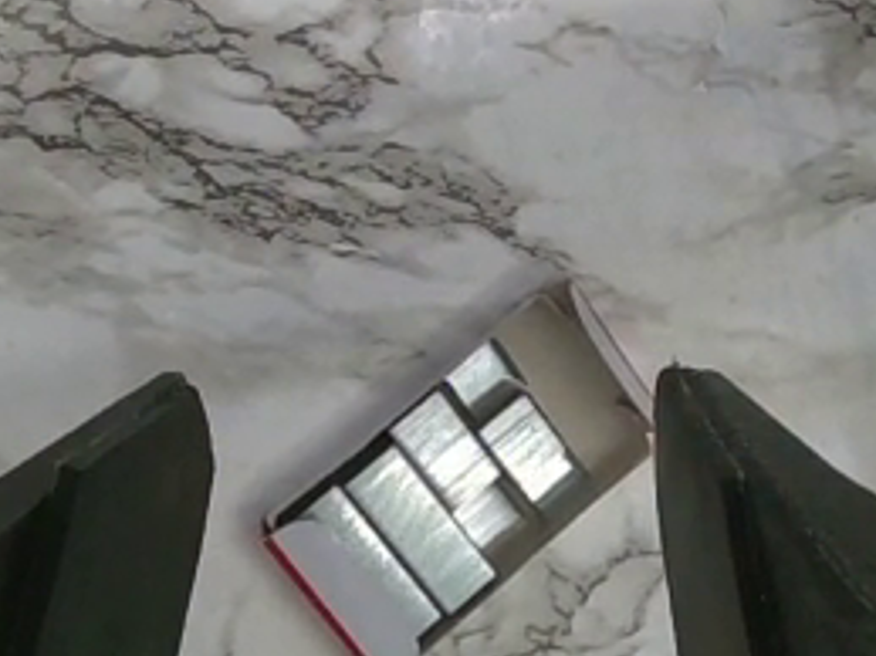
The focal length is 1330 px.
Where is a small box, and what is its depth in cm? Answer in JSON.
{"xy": [492, 454], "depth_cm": 25.3}
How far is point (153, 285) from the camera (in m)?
0.24
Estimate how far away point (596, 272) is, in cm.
26.7
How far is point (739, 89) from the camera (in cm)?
27.4
